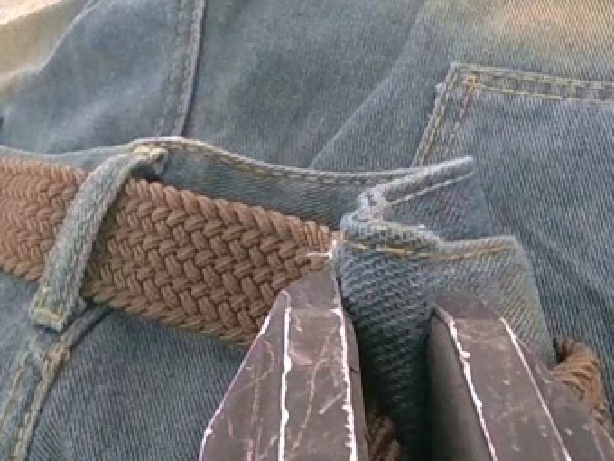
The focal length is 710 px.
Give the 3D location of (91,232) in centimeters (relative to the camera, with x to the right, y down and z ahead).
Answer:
(-4.6, 0.0, 15.4)

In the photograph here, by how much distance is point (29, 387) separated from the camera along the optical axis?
15.2 cm

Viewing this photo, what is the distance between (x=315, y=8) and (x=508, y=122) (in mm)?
85

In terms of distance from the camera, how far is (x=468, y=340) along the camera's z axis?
0.246 feet

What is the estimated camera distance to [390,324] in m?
0.09

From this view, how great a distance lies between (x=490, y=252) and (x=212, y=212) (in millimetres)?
61

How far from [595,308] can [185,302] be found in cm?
8.3

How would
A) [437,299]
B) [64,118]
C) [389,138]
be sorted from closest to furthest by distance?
[437,299] → [389,138] → [64,118]

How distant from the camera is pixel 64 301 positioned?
0.16 m

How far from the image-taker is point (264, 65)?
0.22 metres

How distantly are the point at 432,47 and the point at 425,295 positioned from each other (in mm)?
132

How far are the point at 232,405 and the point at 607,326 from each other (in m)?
0.10

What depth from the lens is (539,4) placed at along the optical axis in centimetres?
19.4

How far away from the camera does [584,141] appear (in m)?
0.17

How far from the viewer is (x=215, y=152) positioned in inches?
7.02

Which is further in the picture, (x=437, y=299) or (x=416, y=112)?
(x=416, y=112)

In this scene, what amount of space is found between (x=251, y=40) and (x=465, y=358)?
17.8 centimetres

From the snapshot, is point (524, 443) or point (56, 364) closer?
point (524, 443)

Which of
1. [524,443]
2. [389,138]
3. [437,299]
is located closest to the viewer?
[524,443]

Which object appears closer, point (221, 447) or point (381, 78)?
point (221, 447)

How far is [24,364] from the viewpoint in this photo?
15.7 cm

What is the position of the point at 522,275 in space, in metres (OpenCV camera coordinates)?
(0.033, 0.007, 0.107)

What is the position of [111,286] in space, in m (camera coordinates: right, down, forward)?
(-0.041, 0.012, 0.150)
